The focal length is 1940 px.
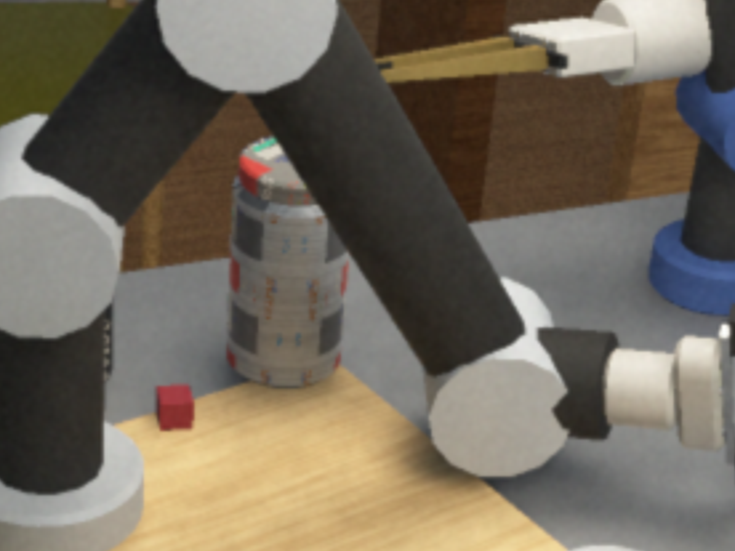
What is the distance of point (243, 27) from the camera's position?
914mm

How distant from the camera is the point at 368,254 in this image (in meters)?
1.047

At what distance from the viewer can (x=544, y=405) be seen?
3.675ft

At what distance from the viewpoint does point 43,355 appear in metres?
1.016

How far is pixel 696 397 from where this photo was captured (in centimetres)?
110.5

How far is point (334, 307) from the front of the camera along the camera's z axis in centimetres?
121.5

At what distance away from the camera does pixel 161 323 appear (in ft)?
4.239
